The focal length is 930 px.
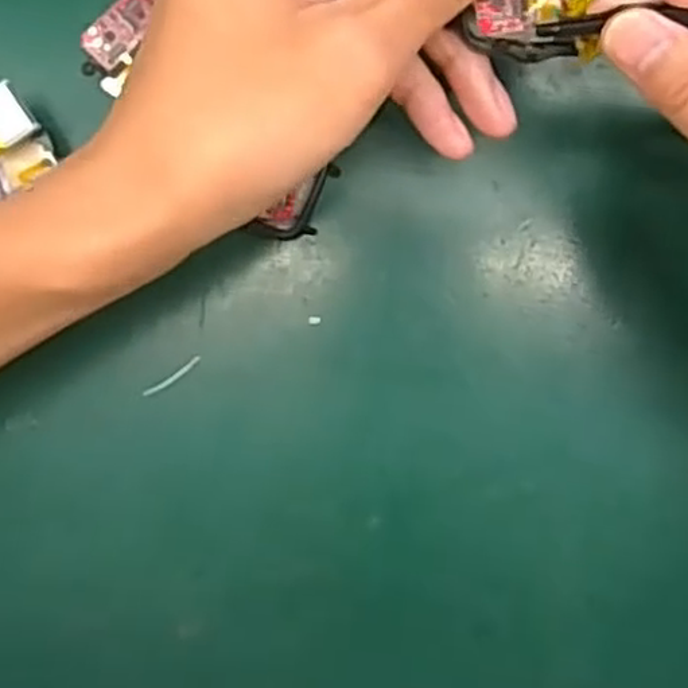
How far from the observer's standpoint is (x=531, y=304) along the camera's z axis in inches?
13.14

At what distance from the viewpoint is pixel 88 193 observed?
230mm

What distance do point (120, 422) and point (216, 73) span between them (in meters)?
0.157

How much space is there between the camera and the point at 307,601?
347 mm

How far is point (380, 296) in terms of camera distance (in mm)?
335

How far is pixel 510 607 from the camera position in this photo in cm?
34.2

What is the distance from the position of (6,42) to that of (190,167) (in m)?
0.157

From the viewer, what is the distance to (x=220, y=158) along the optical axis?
22.6cm

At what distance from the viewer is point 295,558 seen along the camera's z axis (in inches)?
13.59

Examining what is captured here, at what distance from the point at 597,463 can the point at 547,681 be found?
0.260ft

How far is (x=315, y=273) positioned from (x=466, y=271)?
0.177 ft

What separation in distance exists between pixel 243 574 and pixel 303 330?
3.46 inches

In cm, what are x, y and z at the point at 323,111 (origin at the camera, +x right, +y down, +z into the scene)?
(-0.5, -5.8, 22.7)

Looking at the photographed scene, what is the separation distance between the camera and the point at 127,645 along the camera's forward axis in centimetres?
34.8

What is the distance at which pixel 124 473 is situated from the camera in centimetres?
34.3

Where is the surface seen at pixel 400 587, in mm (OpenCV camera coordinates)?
(21, 84, 344)

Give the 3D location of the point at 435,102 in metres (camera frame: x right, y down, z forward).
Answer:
(0.027, -0.071, 0.265)

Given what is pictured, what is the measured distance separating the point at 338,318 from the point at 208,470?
0.070m
